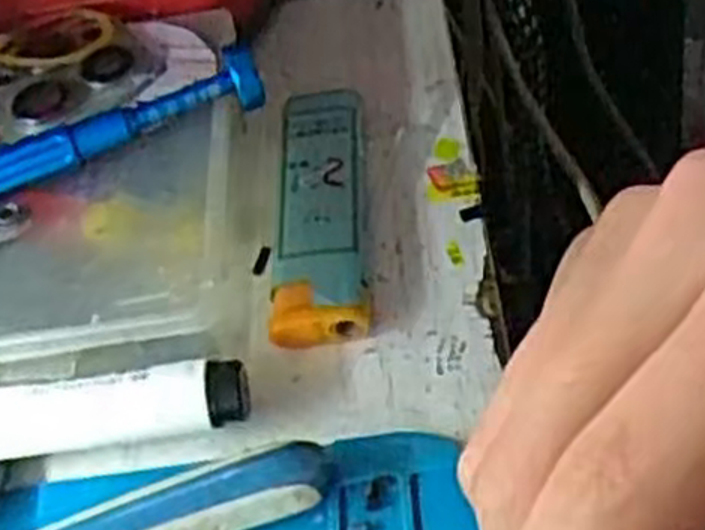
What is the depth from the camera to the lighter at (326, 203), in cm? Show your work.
Edge pixels: (319, 92), (319, 346)
Actual size parallel to the image plane: about 6.4 cm
Apparent size = 346 - 92 = 254 px
Focal length: about 1120 px
Distance = focal length * actual size / apparent size = 1120 * 6.4 / 254 = 28.2 cm
